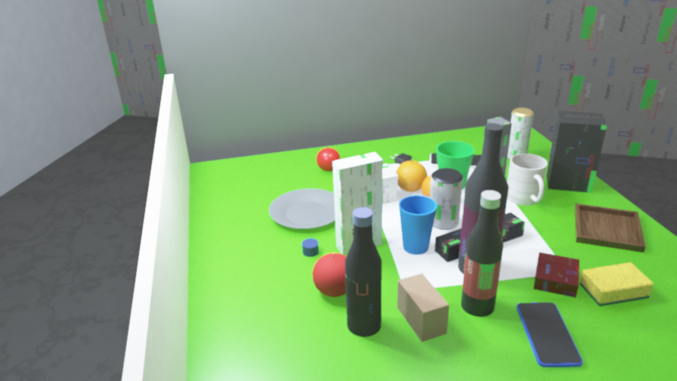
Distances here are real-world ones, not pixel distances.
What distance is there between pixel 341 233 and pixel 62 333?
5.487 feet

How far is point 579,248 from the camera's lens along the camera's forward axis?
114.4 centimetres

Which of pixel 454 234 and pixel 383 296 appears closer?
pixel 383 296

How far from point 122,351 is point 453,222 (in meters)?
1.553

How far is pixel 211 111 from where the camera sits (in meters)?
1.543

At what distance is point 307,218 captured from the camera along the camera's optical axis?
4.153 ft

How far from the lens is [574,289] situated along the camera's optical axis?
1006mm

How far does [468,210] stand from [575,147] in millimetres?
433

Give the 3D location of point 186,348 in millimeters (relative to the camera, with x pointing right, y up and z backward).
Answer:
(-254, -264, -930)

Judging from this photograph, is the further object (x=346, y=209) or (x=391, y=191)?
(x=391, y=191)

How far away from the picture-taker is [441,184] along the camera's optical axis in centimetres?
115.8

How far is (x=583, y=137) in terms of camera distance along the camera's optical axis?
126.9cm

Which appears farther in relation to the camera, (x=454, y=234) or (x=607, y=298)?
(x=454, y=234)

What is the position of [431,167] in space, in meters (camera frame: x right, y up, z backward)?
(0.243, 0.061, -1.469)

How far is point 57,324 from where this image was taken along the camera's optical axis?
231.0cm

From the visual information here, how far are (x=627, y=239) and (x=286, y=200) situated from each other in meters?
0.745

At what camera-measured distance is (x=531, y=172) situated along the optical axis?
1248 millimetres
